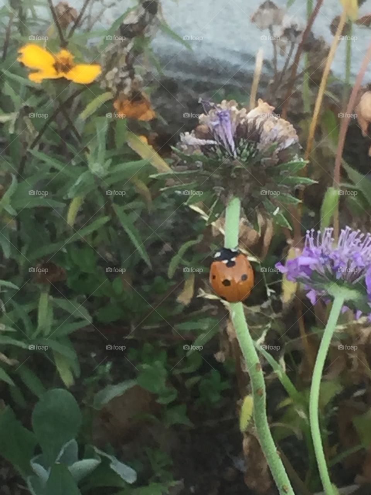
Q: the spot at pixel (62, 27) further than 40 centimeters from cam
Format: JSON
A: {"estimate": false}
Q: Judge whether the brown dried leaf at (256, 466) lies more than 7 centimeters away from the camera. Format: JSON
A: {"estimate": true}
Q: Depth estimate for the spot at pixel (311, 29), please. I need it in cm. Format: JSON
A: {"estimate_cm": 16.6}
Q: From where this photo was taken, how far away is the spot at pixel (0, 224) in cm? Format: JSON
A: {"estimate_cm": 16.5}
